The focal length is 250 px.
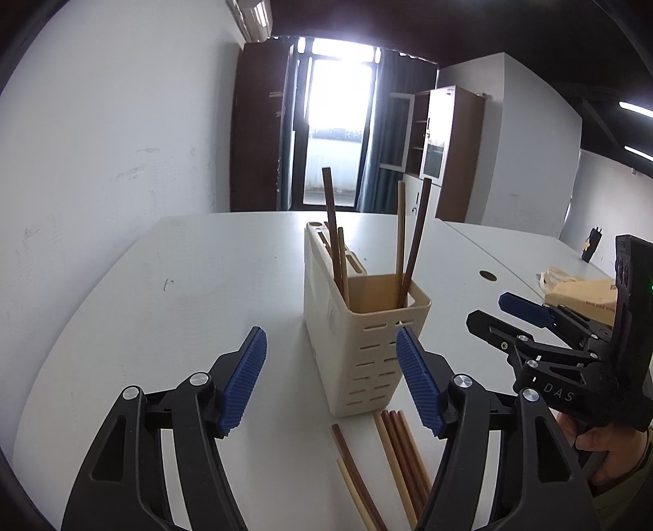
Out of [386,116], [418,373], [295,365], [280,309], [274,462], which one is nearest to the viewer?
[418,373]

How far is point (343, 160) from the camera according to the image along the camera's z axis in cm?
275.0

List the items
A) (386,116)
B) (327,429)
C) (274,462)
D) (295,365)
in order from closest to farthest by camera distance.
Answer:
(274,462) < (327,429) < (295,365) < (386,116)

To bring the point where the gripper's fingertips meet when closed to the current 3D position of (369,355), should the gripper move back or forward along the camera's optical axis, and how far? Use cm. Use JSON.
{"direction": "forward", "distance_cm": 6.4}

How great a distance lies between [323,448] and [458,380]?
0.198 meters

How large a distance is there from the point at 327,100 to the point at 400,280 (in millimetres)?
2866

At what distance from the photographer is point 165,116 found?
0.694 m

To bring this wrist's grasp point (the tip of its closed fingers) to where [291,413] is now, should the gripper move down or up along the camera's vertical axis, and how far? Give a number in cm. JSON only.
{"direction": "down", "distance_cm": 12.0}

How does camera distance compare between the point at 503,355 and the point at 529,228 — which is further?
the point at 529,228

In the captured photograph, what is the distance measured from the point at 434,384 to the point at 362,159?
3.000 metres

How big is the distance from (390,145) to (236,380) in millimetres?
2989

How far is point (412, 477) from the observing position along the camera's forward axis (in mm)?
174

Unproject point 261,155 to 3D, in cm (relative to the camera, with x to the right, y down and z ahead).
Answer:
(-56.4, -93.0, 183.3)

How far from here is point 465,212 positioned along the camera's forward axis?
210.2 centimetres

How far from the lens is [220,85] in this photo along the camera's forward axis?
1209mm

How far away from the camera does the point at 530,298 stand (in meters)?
0.487

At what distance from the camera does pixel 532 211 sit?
1.826 m

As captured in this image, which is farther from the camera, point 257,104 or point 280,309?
point 257,104

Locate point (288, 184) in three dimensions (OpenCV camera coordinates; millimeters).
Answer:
(-473, -955, 2648)

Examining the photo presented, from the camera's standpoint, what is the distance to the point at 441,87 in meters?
2.148

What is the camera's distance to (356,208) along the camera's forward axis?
299.1cm

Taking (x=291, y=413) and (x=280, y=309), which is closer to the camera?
(x=291, y=413)

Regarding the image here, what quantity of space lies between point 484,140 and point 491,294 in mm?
2004

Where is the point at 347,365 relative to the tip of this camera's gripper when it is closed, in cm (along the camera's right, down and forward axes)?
(1.4, 4.3, 6.5)

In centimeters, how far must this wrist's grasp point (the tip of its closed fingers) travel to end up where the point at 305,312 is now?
23.2

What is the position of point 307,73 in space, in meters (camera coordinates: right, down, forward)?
(-0.253, -2.152, 2.126)
